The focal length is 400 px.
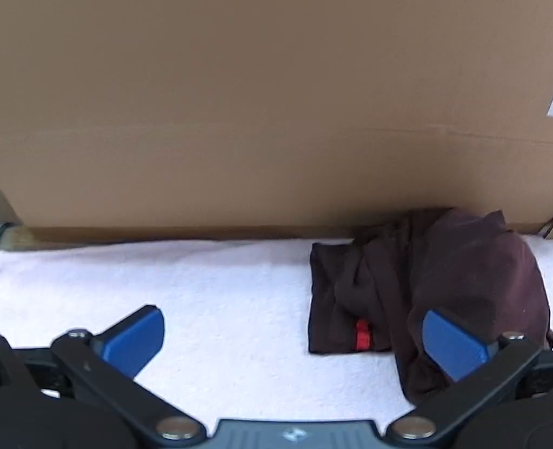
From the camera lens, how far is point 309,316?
381 millimetres

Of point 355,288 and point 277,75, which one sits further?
point 355,288

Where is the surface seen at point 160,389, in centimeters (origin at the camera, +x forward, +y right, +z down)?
(32.1, -10.2, 14.4)

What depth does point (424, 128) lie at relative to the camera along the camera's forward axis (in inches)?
12.65

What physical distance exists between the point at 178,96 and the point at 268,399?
260mm

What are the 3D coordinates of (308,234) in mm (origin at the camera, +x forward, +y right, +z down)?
(443, 35, 11)

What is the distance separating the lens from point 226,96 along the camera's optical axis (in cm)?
30.2

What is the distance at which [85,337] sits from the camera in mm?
97

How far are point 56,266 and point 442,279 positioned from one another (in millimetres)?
397

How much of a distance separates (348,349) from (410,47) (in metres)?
0.261

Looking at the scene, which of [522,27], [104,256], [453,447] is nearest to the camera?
[453,447]

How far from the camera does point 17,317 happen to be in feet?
1.173

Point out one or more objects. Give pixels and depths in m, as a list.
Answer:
- towel [469,276]: 0.283 m

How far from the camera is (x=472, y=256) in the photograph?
287 millimetres

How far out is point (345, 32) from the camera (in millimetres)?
255

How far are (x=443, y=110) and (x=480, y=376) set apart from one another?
0.921 ft

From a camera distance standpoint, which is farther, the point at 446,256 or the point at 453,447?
the point at 446,256

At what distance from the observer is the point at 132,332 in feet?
0.371
